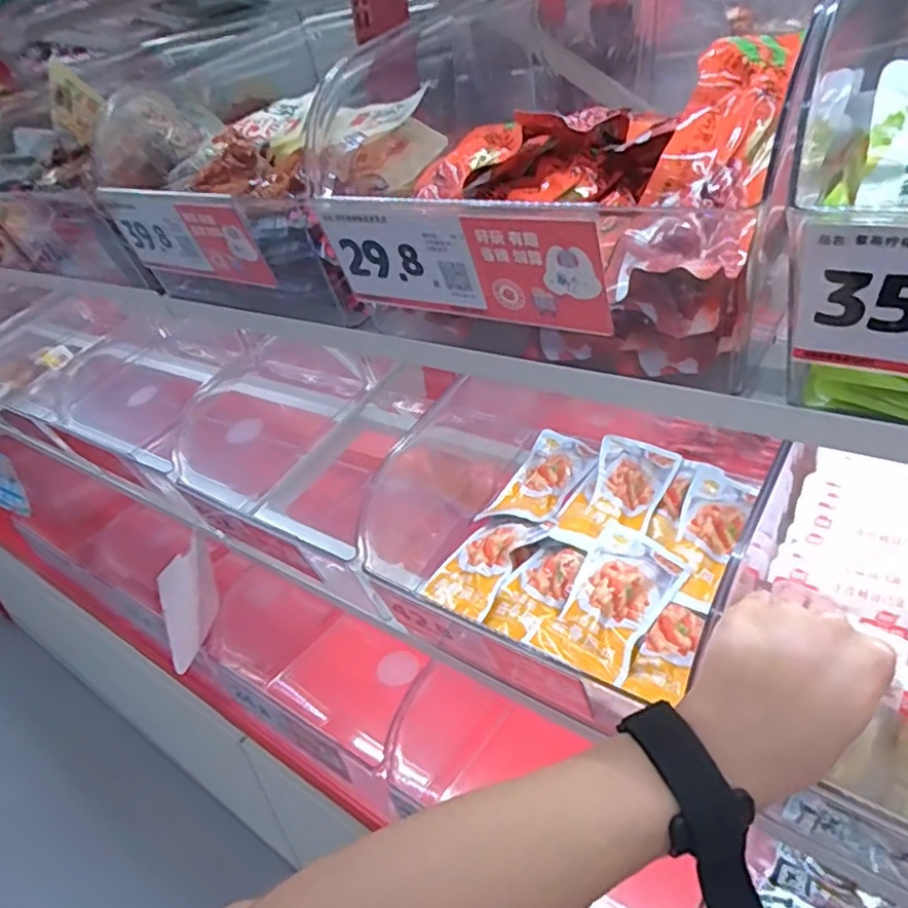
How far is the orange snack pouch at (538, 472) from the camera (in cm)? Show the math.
Endpoints: (547, 429), (478, 520)
Actual size ≈ 10.7 cm
Size in pixels = √((547 − 478)² + (520 − 429)²) = 114 px
Focal length ≈ 640 px
Distance from the camera = focal length × actual size ÷ size in pixels = 640 × 10.7 ÷ 114 = 60.1 cm
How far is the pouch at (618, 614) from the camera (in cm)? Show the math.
Endpoints: (649, 540), (572, 668)
Actual size ≈ 11.0 cm
Size in pixels = √((649 − 572)² + (668 − 540)²) = 149 px
Distance from the camera = focal length × actual size ÷ size in pixels = 640 × 11.0 ÷ 149 = 47.2 cm
